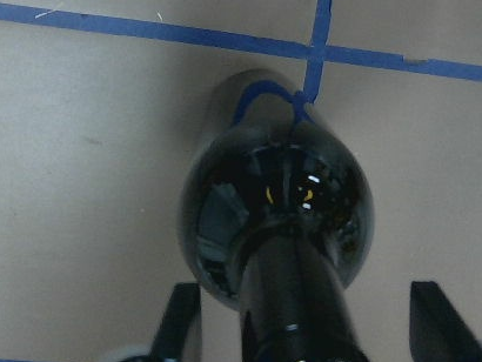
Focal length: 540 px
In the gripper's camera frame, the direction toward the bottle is up.
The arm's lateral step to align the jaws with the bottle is 0.3 inches left.
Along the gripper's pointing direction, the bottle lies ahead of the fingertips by 0.3 inches.
